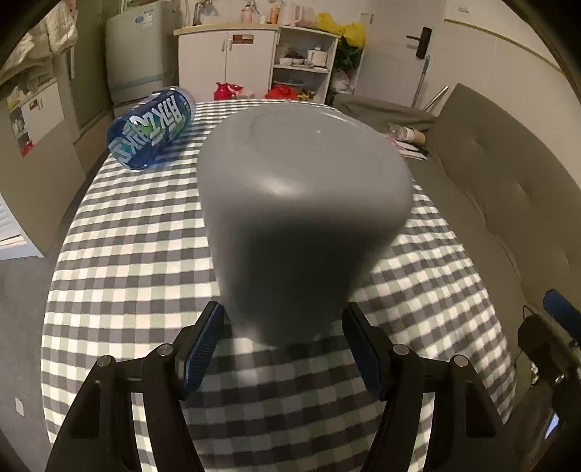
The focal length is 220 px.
1. Depth-wise, the checked tablecloth at pixel column 120, row 276 or the grey cup at pixel column 301, row 218: which comes first?
The grey cup.
2. Order the blue bottle at pixel column 153, row 127 and the spot at column 256, row 377 by distance to the camera: which is closest?
The spot at column 256, row 377.
3. between the spot at column 381, row 371 and the spot at column 391, row 76 which is further from camera
The spot at column 391, row 76.
4. Give me the depth of the spot at column 166, row 269.
14 cm.
5. Taking depth into account, what's the distance between the spot at column 381, row 371 and the checked tablecloth at pixel column 120, row 276?
16 cm.
6. Now find how far the blue bottle at pixel column 153, row 127 is from the grey cup at pixel column 301, row 218.
21 cm.
7. Checking: how far is the spot at column 315, row 85 from my camera right now?
159 cm.
